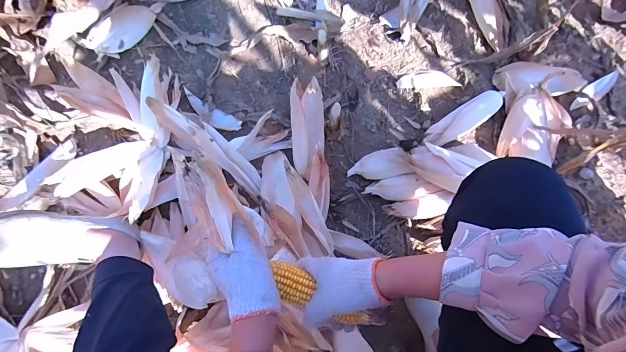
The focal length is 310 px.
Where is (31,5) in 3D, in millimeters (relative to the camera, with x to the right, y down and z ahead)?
(-623, -378, 692)

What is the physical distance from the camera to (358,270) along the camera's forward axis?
14.82 inches

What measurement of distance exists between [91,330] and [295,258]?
33.4 cm

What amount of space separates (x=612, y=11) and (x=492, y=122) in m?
0.47

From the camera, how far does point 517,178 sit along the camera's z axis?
400mm

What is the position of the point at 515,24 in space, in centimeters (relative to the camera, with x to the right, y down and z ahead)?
(51.2, -38.4, 79.1)

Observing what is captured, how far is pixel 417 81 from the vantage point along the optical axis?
30.47 inches

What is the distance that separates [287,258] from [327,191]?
0.17 meters

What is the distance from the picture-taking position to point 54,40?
0.57m

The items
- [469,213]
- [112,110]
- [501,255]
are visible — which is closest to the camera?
[501,255]

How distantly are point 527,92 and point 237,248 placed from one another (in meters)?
0.77

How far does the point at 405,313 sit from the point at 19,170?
2.954ft

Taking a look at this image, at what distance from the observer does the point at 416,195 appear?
0.69 metres

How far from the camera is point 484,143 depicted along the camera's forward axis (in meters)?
0.75

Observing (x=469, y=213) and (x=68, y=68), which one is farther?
(x=68, y=68)

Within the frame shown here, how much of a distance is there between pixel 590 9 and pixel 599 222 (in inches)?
22.69

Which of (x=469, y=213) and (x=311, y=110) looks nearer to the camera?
(x=469, y=213)

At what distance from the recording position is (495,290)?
307 millimetres

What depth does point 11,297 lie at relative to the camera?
0.67 metres

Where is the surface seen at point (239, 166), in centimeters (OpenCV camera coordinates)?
(-16.4, -2.2, 69.9)

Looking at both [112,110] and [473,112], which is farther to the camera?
[473,112]

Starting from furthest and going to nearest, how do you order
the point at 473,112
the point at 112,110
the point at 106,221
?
the point at 473,112, the point at 112,110, the point at 106,221

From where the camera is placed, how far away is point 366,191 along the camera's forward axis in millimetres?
721
